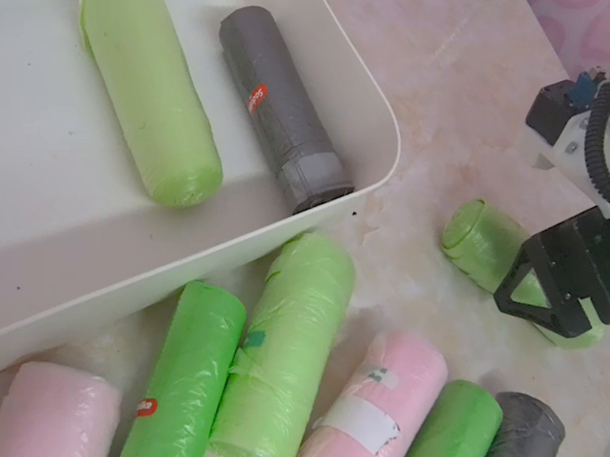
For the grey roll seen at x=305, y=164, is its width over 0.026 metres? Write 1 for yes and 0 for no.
1
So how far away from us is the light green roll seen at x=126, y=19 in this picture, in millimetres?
332 millimetres.
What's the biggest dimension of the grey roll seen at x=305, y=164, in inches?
5.8 inches.
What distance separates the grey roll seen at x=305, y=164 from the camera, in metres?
0.354 metres.
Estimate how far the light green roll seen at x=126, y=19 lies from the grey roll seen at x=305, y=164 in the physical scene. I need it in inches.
5.5 inches.
